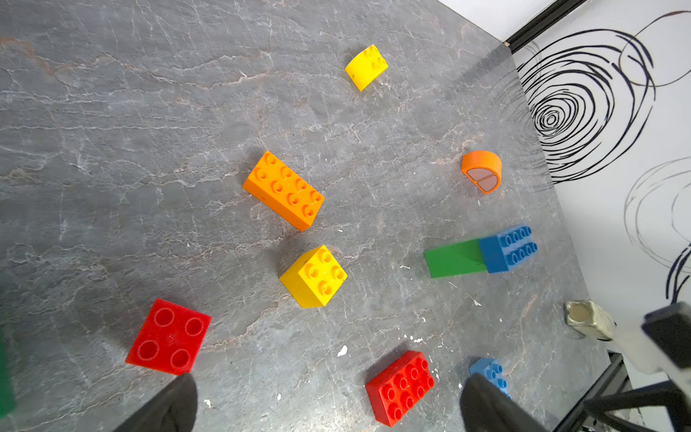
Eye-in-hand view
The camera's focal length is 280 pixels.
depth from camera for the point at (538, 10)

Approximately 68.5 centimetres.

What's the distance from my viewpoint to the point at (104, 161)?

Roughly 17.7 centimetres.

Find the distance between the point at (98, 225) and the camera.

The depth is 16.6 centimetres.

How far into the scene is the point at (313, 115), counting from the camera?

It's roughly 29.4 centimetres from the lens.

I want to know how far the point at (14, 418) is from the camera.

That's 12.5 centimetres.

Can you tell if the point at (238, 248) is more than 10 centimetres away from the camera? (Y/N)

Y

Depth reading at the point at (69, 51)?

It's 18.2 centimetres away.

